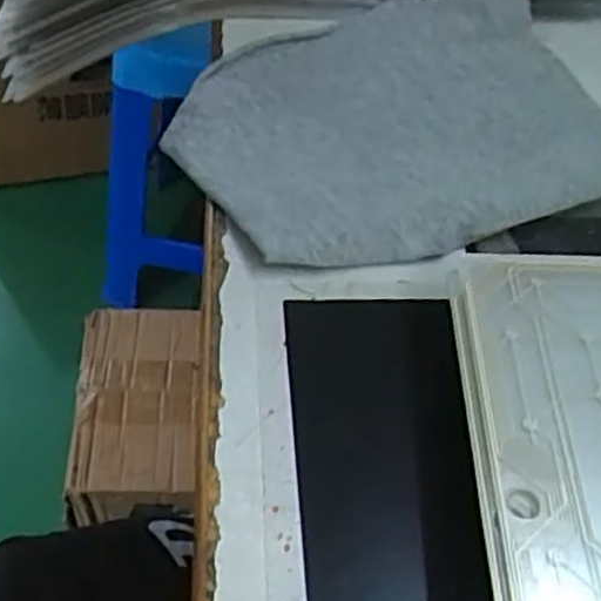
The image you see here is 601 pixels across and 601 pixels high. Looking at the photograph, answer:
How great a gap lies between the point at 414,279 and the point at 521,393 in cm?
7.2

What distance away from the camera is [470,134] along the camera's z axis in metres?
0.312

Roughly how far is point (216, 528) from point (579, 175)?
18.1 cm

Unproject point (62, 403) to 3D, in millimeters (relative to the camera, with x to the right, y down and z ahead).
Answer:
(-358, 155, 1226)

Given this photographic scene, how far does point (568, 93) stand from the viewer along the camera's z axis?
33.8 cm

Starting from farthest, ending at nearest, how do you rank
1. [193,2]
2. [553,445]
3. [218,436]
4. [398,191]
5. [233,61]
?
[193,2], [233,61], [398,191], [218,436], [553,445]

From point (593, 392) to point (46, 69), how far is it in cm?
29.1

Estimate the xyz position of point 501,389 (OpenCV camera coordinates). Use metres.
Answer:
(0.049, 0.022, 0.203)

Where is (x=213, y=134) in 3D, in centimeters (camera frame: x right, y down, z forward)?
(-3.2, -6.0, 30.5)

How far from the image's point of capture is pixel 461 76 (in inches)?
13.51

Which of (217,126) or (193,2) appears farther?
(193,2)

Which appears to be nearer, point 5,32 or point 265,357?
point 265,357

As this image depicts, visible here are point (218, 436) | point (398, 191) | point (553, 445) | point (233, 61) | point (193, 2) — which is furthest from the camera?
point (193, 2)

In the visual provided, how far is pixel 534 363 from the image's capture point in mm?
209

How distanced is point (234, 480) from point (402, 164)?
138 mm

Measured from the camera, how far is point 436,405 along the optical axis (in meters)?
0.243

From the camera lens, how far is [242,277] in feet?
0.850

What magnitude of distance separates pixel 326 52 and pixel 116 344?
2.588 feet

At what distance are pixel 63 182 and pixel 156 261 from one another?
381 millimetres

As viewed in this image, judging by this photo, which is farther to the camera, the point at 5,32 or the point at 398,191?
the point at 5,32

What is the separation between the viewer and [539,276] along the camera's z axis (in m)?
0.231

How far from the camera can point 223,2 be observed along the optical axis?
0.369 meters

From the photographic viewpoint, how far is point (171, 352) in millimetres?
1070
